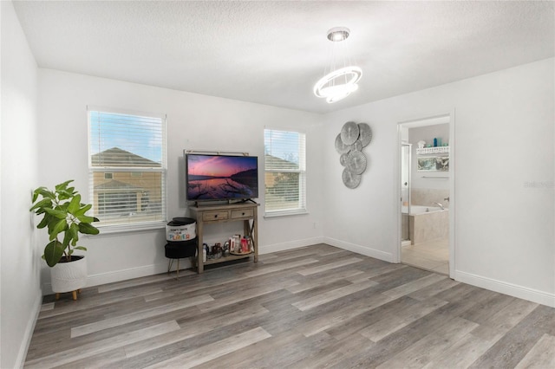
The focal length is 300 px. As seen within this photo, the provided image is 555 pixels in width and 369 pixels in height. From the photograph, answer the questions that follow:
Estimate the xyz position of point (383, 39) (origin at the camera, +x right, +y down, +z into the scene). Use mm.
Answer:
(924, -1264, 2604)

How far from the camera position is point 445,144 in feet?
21.5

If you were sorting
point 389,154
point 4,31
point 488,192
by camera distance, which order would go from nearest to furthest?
1. point 4,31
2. point 488,192
3. point 389,154

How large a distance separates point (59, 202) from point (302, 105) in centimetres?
364

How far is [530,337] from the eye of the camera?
2465mm

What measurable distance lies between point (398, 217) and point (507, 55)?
2.39 meters

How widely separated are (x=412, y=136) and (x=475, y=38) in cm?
485

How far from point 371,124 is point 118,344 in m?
4.35

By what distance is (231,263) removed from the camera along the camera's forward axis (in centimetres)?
446

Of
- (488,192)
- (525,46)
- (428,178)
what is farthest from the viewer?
(428,178)

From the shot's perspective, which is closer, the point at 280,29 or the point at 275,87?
the point at 280,29

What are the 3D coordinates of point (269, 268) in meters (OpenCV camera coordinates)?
(-0.12, 1.20, 4.24)

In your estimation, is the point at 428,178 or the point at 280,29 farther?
the point at 428,178

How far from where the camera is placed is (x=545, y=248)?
308cm

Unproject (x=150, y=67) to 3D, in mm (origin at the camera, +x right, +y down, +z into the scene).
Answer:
(-1406, -1290, 3311)

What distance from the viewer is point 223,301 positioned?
3.18 meters

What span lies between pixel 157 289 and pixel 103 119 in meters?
2.16

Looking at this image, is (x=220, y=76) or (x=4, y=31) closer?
(x=4, y=31)

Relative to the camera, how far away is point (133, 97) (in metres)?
3.85

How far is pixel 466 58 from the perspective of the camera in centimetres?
303

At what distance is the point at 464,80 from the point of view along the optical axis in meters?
3.66

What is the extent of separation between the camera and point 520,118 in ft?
10.5

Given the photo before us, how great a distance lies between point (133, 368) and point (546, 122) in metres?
4.31
